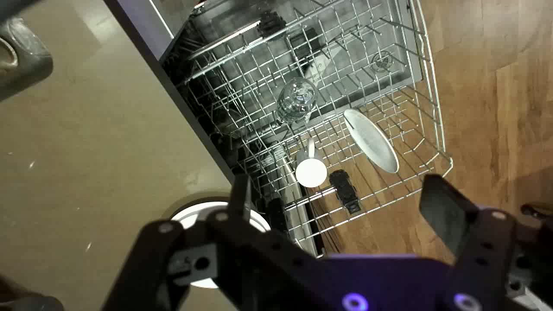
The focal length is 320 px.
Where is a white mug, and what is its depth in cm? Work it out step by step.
Pixel: (312, 172)
Edges: (301, 150), (317, 186)
Span in the image = sqrt((317 - 301)^2 + (186 - 150)^2) = 39 px
True span: about 10.5 cm
Distance from the camera = focal length * true span / span in the image = 320 * 10.5 / 39 = 86.2 cm
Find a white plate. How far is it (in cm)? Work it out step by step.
Pixel: (369, 137)
Edges: (345, 110), (397, 170)
Span in the image = sqrt((397 - 345)^2 + (170 - 110)^2) = 79 px
True span: about 19.7 cm
Distance from the camera = focal length * true span / span in the image = 320 * 19.7 / 79 = 79.8 cm
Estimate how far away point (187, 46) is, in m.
0.720
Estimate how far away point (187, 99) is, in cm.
72.4
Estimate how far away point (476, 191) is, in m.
1.945
